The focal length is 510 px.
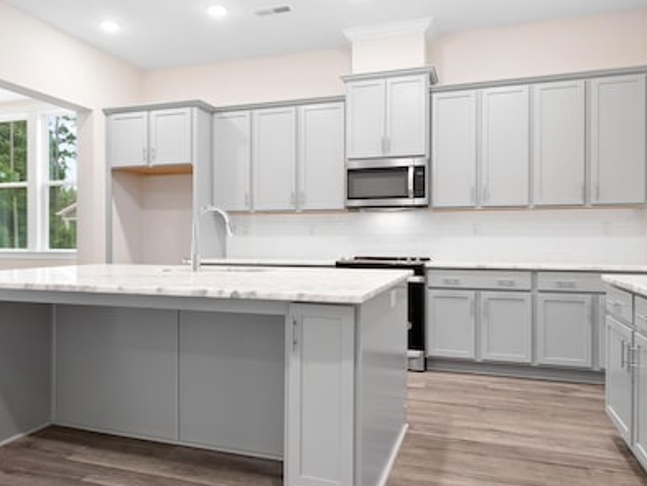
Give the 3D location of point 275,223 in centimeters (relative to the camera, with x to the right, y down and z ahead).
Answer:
(-51, -21, 545)

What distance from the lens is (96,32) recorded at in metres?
4.78

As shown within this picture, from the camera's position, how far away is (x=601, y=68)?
4.43 metres

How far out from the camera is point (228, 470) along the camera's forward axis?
2.43m

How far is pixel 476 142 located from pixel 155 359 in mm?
3198

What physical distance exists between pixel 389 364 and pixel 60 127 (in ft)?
19.1

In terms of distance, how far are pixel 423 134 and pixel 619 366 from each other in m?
2.53

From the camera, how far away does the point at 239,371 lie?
253 centimetres

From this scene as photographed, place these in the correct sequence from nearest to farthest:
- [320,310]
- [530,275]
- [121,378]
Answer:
1. [320,310]
2. [121,378]
3. [530,275]

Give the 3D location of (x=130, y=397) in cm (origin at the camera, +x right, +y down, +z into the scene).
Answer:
(-104, 83, 276)

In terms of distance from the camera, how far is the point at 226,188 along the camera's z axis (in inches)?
208

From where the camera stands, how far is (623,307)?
2.56 m

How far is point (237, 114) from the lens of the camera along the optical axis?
521 cm

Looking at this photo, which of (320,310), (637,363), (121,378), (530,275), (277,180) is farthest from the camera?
(277,180)

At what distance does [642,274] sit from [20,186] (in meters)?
6.93

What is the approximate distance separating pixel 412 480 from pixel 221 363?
105 centimetres

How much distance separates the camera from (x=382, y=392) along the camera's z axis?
2350 mm

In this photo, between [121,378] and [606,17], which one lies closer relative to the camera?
[121,378]

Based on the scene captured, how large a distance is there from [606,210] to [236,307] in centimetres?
371

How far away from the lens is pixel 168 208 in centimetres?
574

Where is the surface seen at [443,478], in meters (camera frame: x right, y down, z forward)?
(0.55, 1.07, 2.38)

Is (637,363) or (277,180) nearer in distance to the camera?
(637,363)
